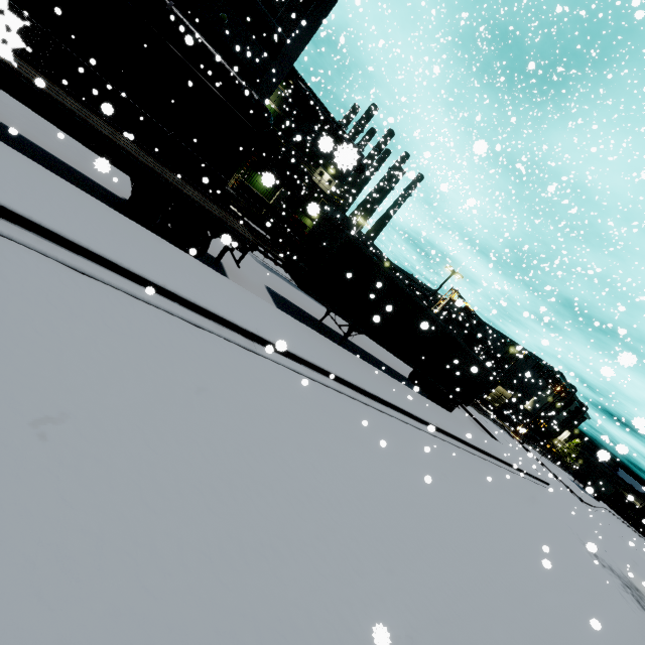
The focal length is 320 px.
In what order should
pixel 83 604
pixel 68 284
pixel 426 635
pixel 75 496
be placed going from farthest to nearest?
pixel 68 284 > pixel 426 635 > pixel 75 496 > pixel 83 604

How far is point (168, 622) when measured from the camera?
2.29 metres

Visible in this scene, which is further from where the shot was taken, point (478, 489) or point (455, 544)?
point (478, 489)

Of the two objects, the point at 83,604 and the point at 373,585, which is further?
the point at 373,585

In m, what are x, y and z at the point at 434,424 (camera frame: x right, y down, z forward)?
(4.50, 4.10, 12.91)

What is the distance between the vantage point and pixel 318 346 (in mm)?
10367

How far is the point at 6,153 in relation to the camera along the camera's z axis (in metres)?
5.97

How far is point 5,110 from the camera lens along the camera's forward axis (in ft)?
30.6

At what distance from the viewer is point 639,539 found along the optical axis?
56.4 metres

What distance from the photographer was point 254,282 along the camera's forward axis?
13.5 meters

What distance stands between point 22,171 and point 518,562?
533 inches

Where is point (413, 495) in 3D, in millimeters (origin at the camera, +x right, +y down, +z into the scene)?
(1948, 3691, 6887)

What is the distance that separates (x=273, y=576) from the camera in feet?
10.3

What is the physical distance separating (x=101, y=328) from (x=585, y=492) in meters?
72.5

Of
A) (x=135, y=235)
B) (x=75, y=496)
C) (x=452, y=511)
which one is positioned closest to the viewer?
(x=75, y=496)

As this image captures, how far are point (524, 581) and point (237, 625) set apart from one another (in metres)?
7.82

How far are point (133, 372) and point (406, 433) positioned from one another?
8.50m

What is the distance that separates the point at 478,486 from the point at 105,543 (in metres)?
11.8

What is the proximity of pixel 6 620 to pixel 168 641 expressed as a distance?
0.97 metres

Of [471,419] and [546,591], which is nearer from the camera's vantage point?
[546,591]

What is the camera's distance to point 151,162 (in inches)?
363

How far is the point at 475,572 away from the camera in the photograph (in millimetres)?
5984

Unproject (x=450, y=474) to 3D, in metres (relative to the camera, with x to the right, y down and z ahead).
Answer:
(4.00, 4.72, 10.04)
